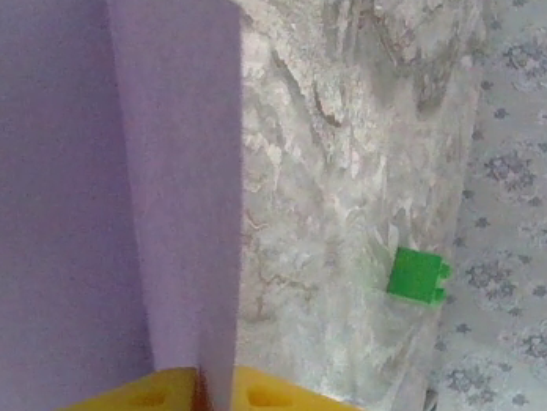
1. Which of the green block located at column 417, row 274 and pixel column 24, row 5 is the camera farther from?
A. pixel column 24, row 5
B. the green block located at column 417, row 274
B
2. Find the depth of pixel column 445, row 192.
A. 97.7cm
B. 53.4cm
B
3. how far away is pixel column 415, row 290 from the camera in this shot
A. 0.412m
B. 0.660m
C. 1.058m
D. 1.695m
A
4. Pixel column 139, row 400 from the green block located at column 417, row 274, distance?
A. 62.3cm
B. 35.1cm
B
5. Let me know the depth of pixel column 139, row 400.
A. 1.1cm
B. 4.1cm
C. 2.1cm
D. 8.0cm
D
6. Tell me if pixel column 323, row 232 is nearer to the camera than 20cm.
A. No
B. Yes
A
